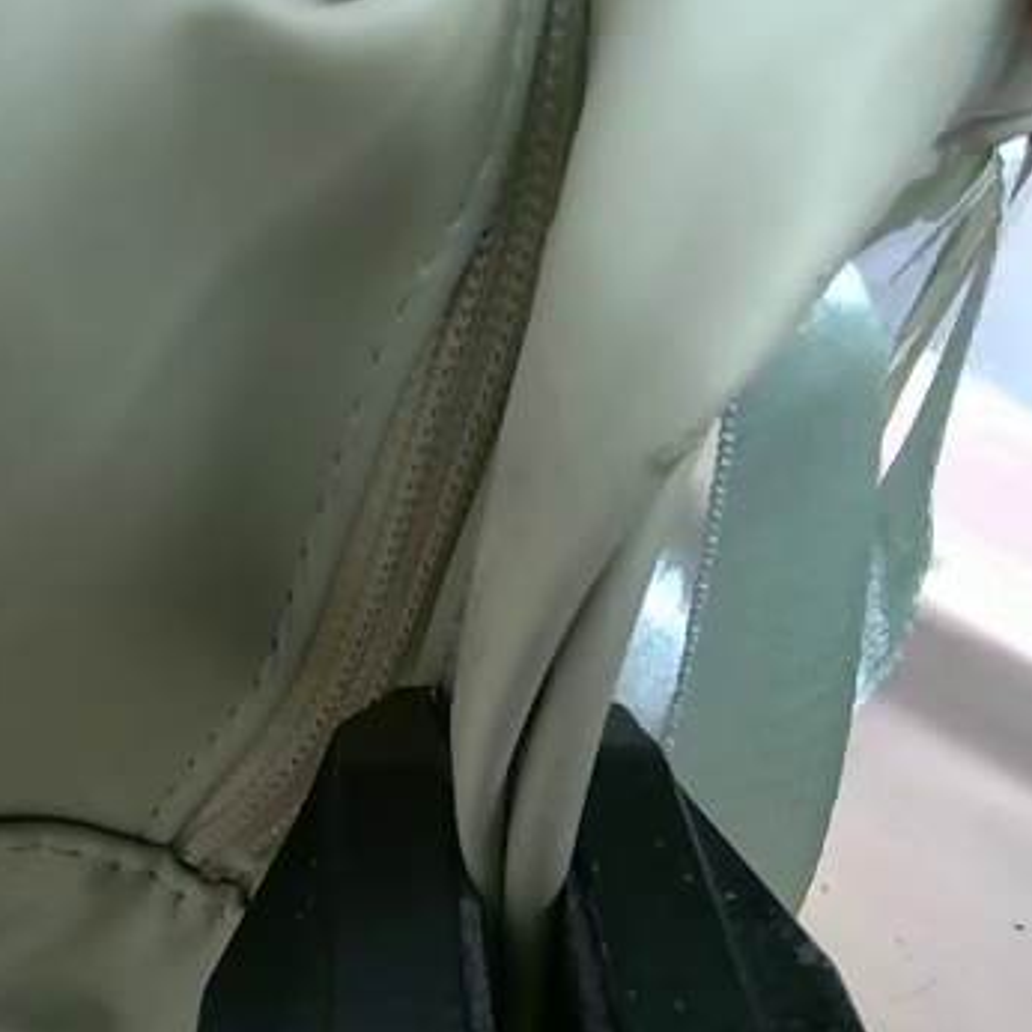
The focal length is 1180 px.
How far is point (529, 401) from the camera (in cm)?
6.9
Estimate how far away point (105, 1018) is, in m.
0.106
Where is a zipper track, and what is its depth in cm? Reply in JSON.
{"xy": [445, 419], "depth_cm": 8.1}
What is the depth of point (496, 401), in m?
0.080
